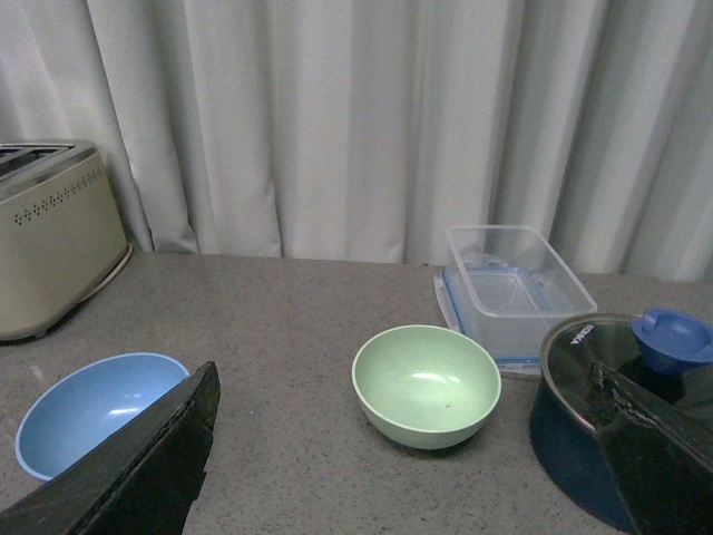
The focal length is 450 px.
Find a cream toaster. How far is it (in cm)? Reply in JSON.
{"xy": [62, 239], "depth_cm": 54.3}
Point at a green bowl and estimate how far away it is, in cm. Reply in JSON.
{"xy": [427, 383], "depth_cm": 44.8}
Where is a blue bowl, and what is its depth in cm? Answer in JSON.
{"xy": [95, 400], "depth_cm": 40.8}
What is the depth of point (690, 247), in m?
0.617
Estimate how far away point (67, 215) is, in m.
0.549
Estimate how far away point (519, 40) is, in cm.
54.7
